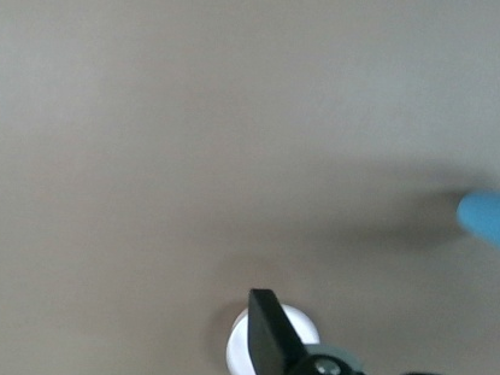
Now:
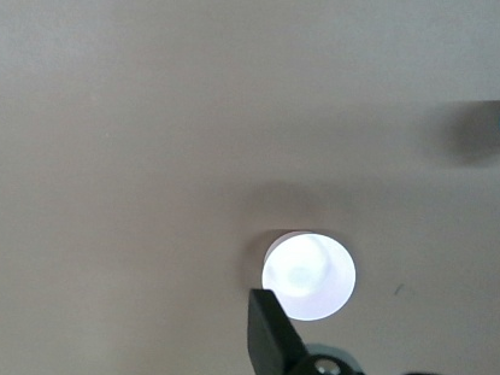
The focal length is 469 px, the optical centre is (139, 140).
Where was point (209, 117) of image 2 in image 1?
[186, 186]
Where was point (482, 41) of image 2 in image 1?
[441, 132]
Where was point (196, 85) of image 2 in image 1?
[176, 155]
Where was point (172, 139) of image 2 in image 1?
[151, 205]
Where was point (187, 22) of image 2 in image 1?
[171, 96]
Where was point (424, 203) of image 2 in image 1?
[387, 281]
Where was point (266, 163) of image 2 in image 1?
[239, 233]
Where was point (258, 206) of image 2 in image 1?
[229, 275]
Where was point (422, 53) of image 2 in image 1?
[386, 140]
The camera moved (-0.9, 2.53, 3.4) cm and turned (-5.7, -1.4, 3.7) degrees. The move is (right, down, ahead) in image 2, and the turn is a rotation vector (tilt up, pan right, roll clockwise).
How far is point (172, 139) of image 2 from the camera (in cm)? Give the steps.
Same point in image 1: (151, 205)
Lens distortion: small
With the camera's turn undone = (151, 205) rotated by (5.7, 1.4, -3.7) degrees = (165, 157)
Disparity in y = 157 - 139 = 18 px
Pixels from centre = 157 - 140 = 17 px
Depth = (focal length * move down - pixels from centre * move ahead) / disparity = (469 * 2.53 - 17 * 3.4) / 18 = (1186.57 - 57.8) / 18 = 1128.77 / 18 = 62.7 cm
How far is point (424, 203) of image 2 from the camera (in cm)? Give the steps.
Same point in image 1: (387, 281)
Lens distortion: small
With the camera's turn undone = (387, 281) rotated by (5.7, 1.4, -3.7) degrees = (403, 217)
Disparity in x = 403 - 424 = -21 px
Pixels from centre = 403 - 139 = 264 px
Depth = (focal length * move right - pixels from centre * move ahead) / disparity = (469 * (-0.9) - 264 * 3.4) / (-21) = (-422.1 - 897.6) / (-21) = -1319.7 / (-21) = 62.8 cm
